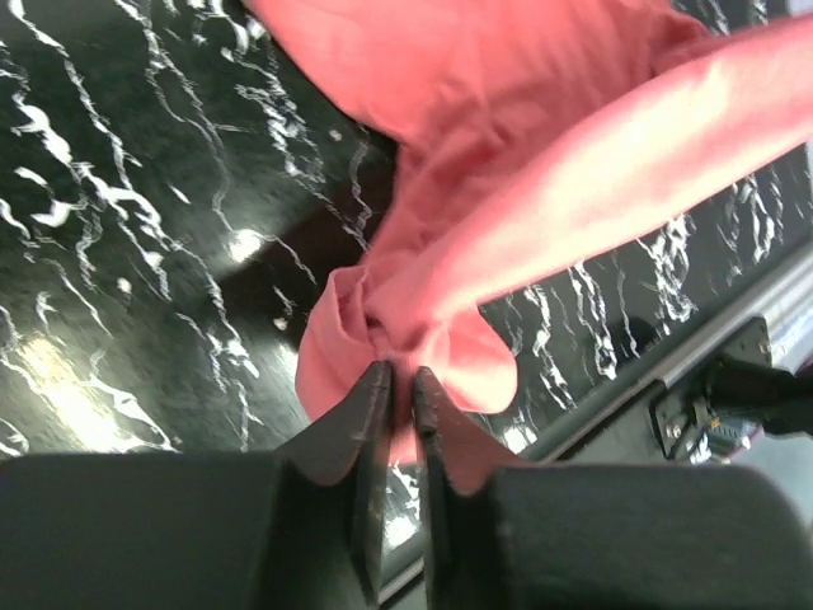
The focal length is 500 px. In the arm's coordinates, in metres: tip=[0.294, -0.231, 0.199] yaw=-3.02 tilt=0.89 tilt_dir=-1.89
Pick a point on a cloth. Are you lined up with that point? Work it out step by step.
Cloth: at (531, 117)
Where the gripper would land if it went straight down: (266, 317)
Gap right in the image ≈ 0.156 m
Gap up in the image ≈ 0.129 m
Image right, in the arm's axes = (cos(yaw), sin(yaw)) = (cos(-3.02), sin(-3.02)) = (-0.993, -0.121)
Image up, in the arm's axes = (-sin(yaw), cos(yaw)) = (0.121, -0.993)
Move = gap right · image right + gap up · image up = 0.156 · (-0.993, -0.121) + 0.129 · (0.121, -0.993) = (-0.139, -0.147) m
New position = tip + move = (0.294, -0.231) + (-0.139, -0.147) = (0.155, -0.378) m
Length of the move = √((-0.139)² + (-0.147)²) = 0.202 m
Lined up (within 0.02 m)? 0.202 ≥ 0.02, so no
